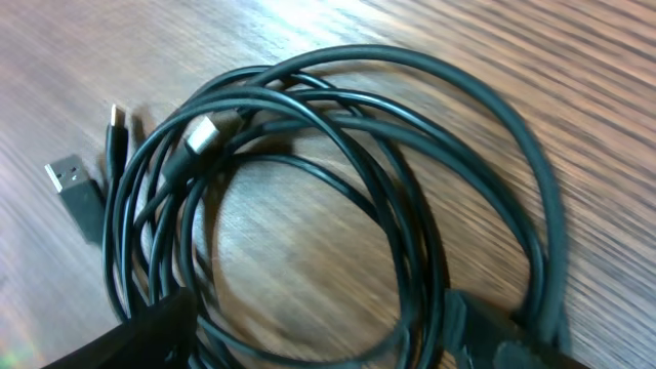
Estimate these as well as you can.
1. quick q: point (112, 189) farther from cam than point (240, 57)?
yes
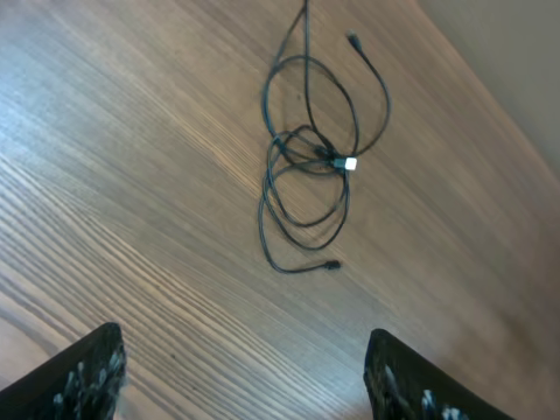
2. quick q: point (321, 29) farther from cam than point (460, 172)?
no
